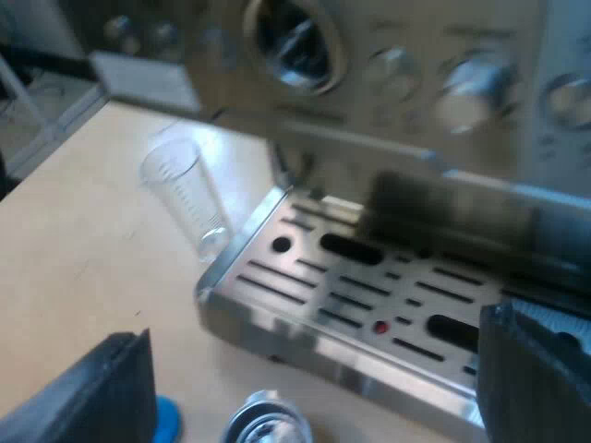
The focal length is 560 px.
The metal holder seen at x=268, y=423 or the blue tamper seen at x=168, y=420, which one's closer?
The metal holder
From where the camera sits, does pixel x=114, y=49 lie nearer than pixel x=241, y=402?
Yes
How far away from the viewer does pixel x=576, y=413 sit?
About 7.9 cm
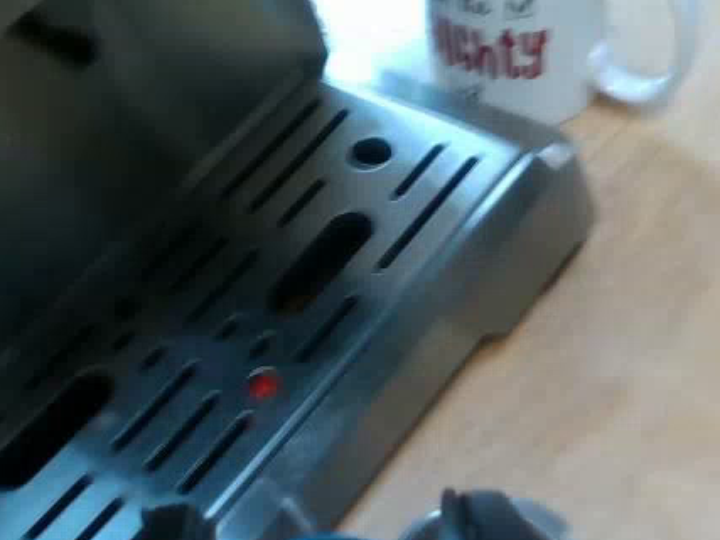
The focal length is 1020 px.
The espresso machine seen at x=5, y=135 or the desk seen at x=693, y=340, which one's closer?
The espresso machine
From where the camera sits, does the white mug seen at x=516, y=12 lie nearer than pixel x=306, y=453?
No
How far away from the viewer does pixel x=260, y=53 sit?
About 43.2 cm
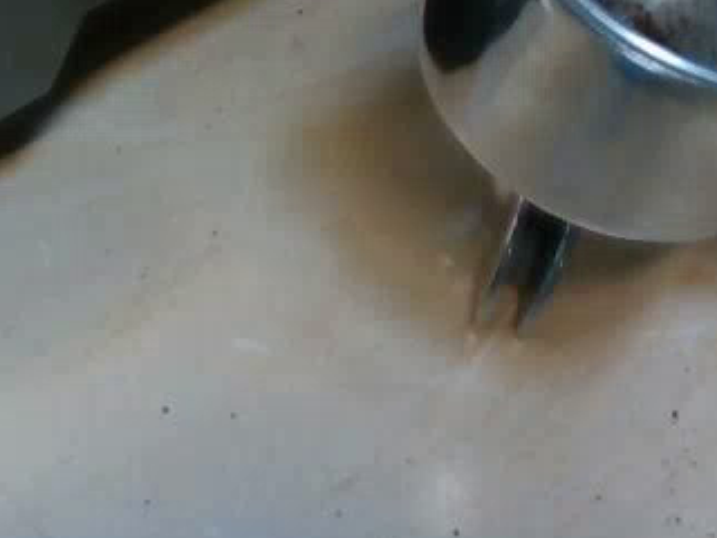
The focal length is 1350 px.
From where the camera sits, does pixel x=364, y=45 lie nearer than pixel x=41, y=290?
No
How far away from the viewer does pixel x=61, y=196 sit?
About 22.0 cm
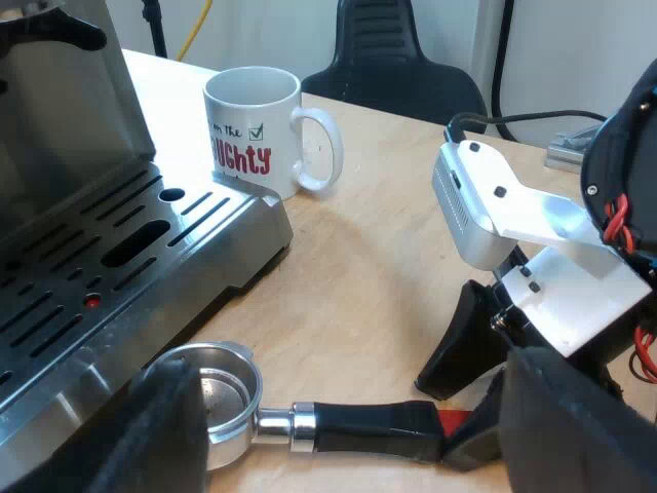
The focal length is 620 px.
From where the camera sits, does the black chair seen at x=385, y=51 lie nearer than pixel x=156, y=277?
No
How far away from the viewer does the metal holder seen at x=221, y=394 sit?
About 33.1 cm
